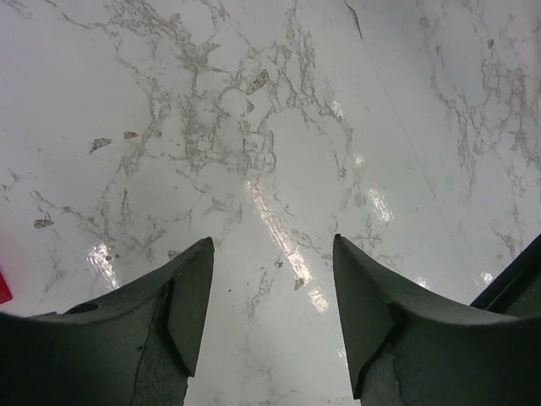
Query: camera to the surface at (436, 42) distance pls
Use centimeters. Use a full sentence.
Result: From the lens, the surface at (436, 42) is about 33.4 centimeters away.
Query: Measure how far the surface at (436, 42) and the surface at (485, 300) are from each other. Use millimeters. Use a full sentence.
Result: The distance separating the surface at (436, 42) and the surface at (485, 300) is roughly 280 millimeters.
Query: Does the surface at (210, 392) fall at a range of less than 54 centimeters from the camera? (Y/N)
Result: Y
